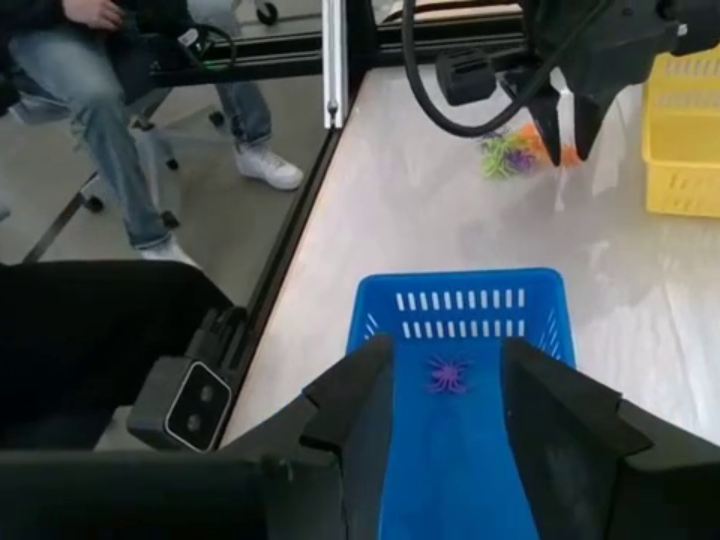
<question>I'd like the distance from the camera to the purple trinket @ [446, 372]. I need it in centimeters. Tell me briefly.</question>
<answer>29.0 centimetres.</answer>
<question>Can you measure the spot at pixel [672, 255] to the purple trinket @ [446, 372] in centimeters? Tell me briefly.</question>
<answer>17.7 centimetres or so.</answer>
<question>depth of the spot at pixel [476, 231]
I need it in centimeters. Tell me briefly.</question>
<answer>Maybe 36.8 centimetres.</answer>
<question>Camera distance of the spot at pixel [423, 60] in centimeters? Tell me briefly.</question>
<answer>Looks like 54.3 centimetres.</answer>
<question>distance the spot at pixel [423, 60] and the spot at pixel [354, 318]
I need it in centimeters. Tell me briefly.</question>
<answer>Around 38.9 centimetres, point to point.</answer>
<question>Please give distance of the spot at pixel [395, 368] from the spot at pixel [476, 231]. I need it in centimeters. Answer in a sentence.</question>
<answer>That's roughly 13.0 centimetres.</answer>
